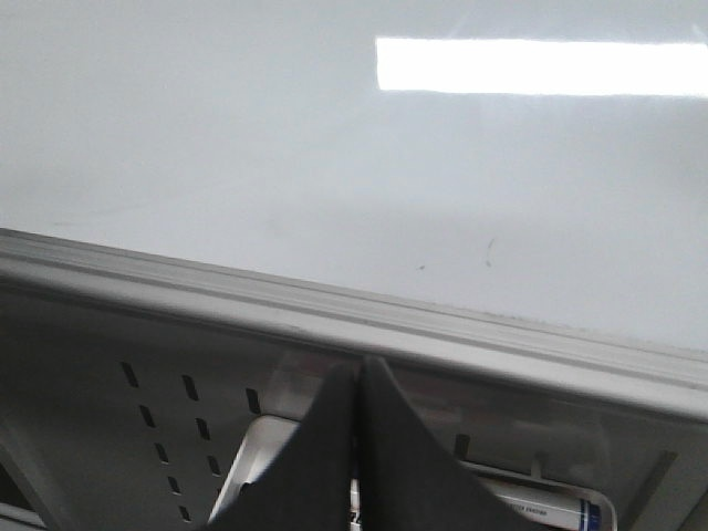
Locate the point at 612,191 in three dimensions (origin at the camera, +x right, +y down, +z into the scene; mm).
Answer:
(89, -22, 192)

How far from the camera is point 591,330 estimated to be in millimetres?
192

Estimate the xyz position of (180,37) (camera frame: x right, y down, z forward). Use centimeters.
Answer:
(-7.2, -8.8, 22.2)

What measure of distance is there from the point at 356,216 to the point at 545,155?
7.2 centimetres

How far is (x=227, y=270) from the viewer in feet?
0.698

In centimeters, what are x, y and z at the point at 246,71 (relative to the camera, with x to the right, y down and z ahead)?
(-4.5, -7.3, 21.7)

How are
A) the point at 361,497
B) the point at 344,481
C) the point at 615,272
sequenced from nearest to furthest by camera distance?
the point at 344,481
the point at 361,497
the point at 615,272

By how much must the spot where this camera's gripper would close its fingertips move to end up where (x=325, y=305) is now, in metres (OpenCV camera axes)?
(-0.014, -0.011, 0.098)

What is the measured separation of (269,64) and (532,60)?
0.330ft

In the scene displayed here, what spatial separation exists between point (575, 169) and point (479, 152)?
0.112 feet

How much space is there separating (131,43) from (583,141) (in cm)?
18.3

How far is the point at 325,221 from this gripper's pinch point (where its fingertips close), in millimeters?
100

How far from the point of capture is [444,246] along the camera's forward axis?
0.651 ft

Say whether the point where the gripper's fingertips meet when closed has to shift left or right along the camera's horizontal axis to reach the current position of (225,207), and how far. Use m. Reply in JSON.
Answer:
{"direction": "left", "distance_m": 0.053}

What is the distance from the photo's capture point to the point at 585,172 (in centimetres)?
19.4

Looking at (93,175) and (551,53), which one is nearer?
(551,53)

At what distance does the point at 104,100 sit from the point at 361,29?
109 millimetres

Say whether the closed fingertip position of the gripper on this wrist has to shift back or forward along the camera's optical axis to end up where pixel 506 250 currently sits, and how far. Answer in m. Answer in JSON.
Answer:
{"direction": "forward", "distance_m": 0.077}

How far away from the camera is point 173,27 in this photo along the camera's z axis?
0.733 ft

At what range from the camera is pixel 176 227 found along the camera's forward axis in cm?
21.5

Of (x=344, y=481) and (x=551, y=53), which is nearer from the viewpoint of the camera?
(x=344, y=481)

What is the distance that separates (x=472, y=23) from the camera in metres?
0.204

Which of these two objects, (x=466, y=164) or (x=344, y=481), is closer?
(x=344, y=481)

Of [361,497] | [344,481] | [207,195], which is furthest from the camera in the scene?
[207,195]

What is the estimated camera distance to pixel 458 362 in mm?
225

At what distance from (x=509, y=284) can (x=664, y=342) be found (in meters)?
0.056

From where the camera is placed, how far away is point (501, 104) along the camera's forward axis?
0.200 m
